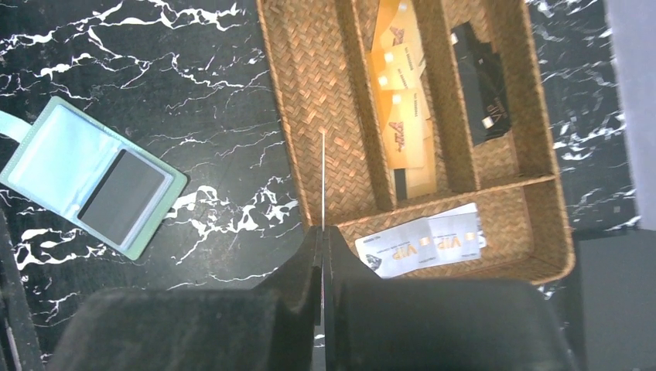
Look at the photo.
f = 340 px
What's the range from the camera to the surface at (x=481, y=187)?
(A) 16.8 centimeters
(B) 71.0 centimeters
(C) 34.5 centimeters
(C) 34.5 centimeters
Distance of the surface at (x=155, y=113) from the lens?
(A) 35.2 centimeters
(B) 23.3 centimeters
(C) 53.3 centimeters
(A) 35.2 centimeters
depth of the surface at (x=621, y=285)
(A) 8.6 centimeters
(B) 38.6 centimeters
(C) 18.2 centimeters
(B) 38.6 centimeters
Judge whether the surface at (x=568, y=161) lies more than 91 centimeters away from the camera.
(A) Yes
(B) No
(B) No
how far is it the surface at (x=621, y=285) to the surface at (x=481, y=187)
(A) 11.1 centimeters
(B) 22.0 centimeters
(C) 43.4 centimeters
(B) 22.0 centimeters
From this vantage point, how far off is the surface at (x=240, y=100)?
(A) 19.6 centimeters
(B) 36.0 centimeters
(B) 36.0 centimeters
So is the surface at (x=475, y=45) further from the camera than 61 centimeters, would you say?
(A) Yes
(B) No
(B) No
